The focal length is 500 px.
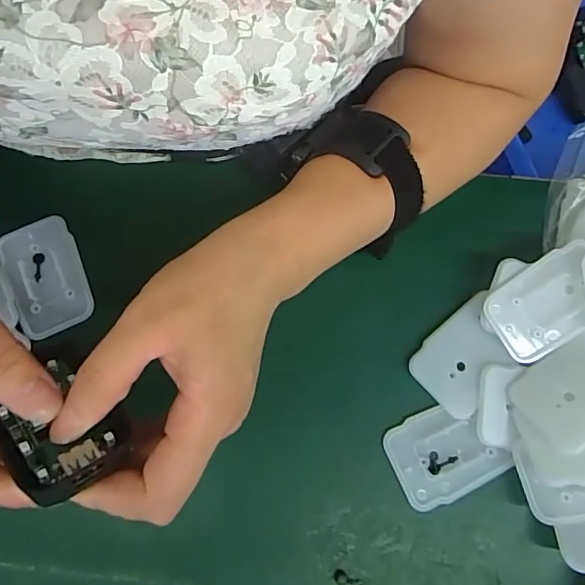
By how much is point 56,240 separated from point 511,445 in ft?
0.93

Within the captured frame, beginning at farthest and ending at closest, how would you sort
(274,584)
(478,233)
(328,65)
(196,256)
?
(478,233)
(274,584)
(196,256)
(328,65)

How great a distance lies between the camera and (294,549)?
276 millimetres

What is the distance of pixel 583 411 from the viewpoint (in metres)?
0.27

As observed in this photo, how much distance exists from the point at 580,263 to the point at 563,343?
0.147 feet

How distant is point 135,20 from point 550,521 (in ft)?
0.96

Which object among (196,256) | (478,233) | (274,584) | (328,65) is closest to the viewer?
(328,65)

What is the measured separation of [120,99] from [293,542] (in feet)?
0.76

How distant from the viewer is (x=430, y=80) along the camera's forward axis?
0.26m

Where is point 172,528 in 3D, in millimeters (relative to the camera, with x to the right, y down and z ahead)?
(-63, 123, 274)

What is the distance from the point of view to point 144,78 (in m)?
0.17

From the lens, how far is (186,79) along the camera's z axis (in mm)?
173

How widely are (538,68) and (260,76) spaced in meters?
0.17

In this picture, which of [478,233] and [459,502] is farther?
[478,233]

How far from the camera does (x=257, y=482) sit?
28.4 centimetres

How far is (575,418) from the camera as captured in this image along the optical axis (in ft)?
0.87

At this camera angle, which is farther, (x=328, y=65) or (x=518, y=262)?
(x=518, y=262)

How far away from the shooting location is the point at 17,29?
16.2 cm

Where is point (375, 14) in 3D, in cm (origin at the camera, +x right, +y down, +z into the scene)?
(3.0, -9.9, 17.3)

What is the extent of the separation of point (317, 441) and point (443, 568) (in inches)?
3.43

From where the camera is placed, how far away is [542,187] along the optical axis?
0.32 metres

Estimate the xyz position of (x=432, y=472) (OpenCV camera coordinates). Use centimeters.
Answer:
(7.4, 9.5, 27.9)

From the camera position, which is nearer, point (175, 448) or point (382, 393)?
point (175, 448)
